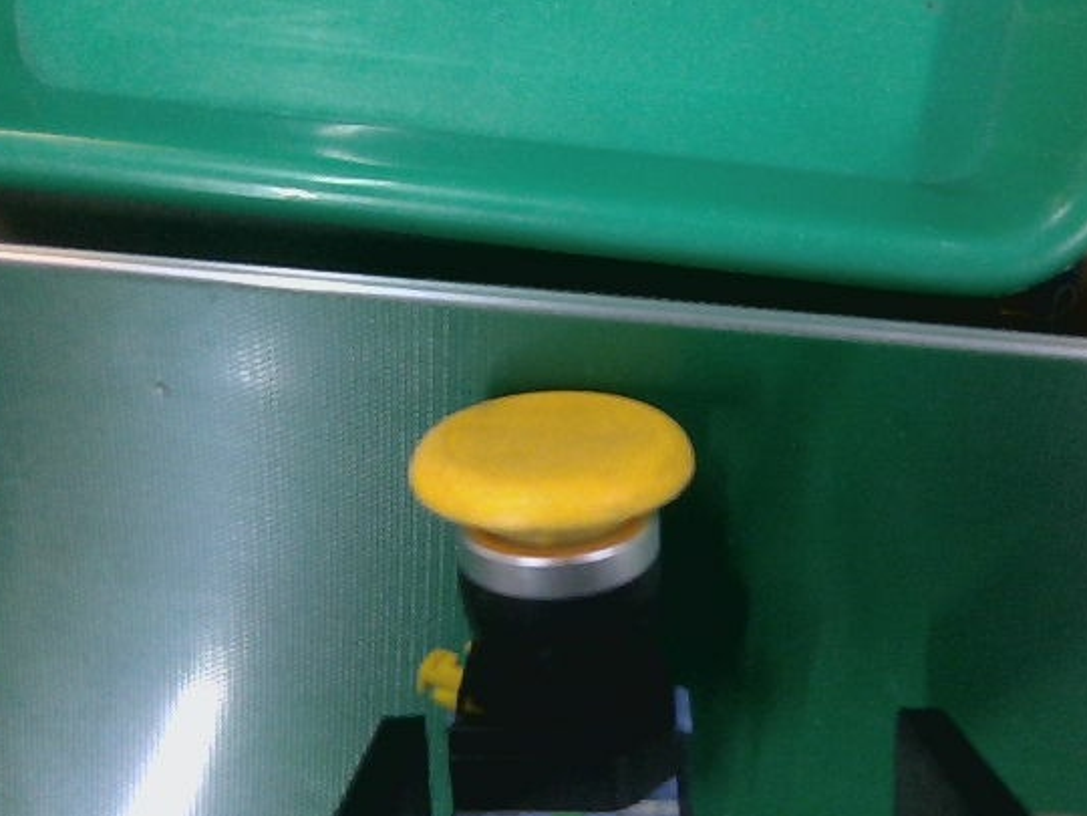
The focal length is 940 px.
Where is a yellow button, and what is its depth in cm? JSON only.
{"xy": [546, 466], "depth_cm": 13.1}
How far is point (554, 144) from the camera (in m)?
0.200
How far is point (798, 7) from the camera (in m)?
0.192
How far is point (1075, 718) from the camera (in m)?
0.154
